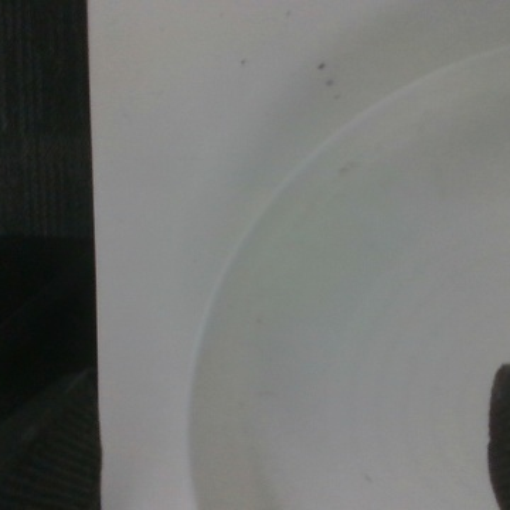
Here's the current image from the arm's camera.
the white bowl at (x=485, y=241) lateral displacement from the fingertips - right: 1.9 inches
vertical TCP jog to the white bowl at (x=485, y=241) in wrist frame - up: 0.6 inches
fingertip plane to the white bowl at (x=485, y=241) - 2.0 inches
